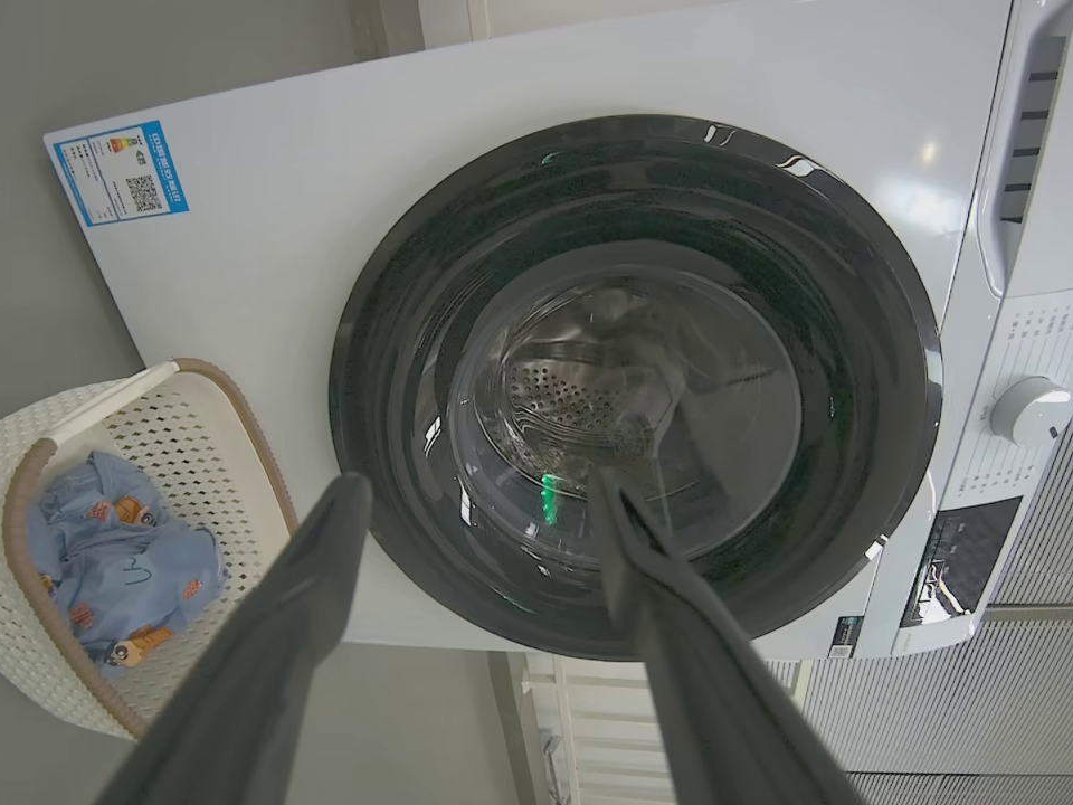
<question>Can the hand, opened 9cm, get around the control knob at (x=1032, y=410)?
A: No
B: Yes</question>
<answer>B</answer>
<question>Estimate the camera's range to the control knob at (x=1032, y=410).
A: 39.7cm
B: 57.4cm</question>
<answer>A</answer>
